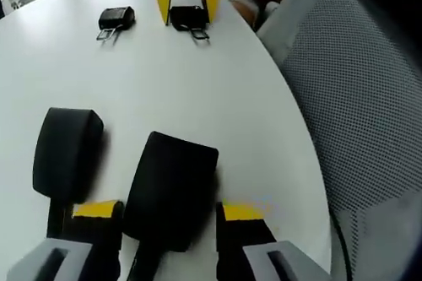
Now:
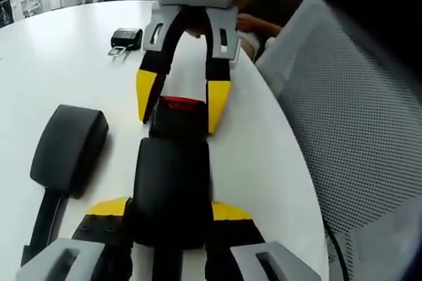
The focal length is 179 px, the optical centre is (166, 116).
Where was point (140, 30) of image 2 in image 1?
[129, 6]
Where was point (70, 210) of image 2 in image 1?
hidden
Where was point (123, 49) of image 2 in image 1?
[112, 31]
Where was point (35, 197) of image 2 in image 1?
[42, 204]
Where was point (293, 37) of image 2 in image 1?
[296, 5]
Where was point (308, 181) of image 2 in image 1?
[316, 164]
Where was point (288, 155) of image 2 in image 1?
[295, 137]
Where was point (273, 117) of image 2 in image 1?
[279, 94]
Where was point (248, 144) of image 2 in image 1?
[253, 128]
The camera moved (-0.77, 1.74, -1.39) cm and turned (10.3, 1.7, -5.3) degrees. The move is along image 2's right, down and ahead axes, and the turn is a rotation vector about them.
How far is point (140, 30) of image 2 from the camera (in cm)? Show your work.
In image 1: (129, 6)
Lens distortion: too large to triangulate
Depth ≈ 27.9 cm
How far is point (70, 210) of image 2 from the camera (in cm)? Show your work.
In image 1: hidden, so can't triangulate
Depth ≈ 11.1 cm
